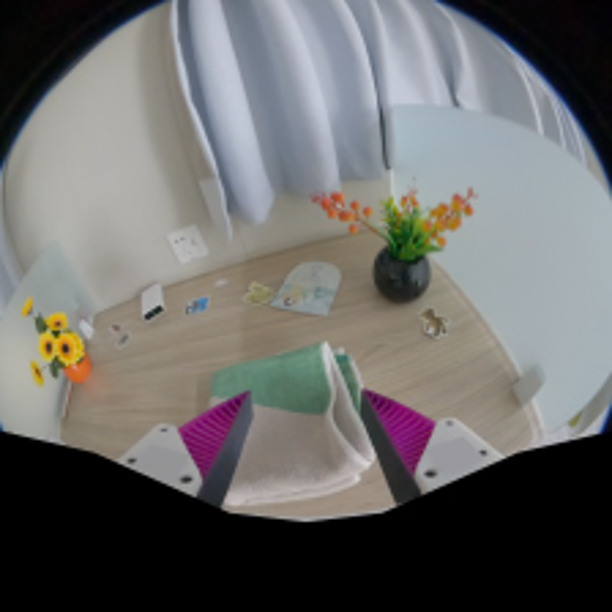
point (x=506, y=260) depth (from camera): 24.0 cm
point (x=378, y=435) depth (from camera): 10.8 cm
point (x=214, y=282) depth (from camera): 54.9 cm
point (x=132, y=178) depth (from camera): 37.0 cm
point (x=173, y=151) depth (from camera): 36.3 cm
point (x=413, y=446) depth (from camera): 8.3 cm
